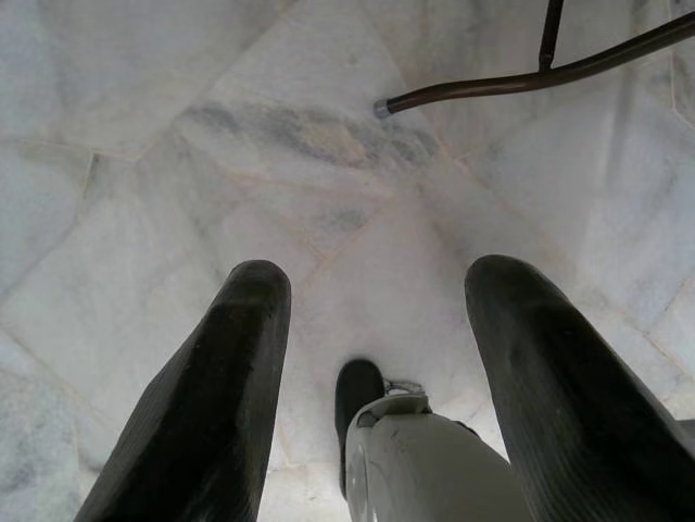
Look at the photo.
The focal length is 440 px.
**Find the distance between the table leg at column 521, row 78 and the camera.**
0.528 meters

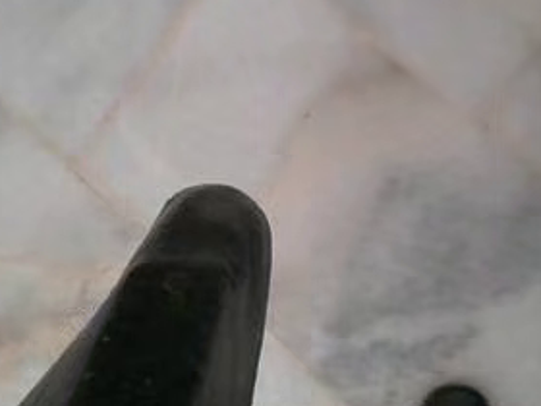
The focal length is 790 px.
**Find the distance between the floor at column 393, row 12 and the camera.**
0.654 meters

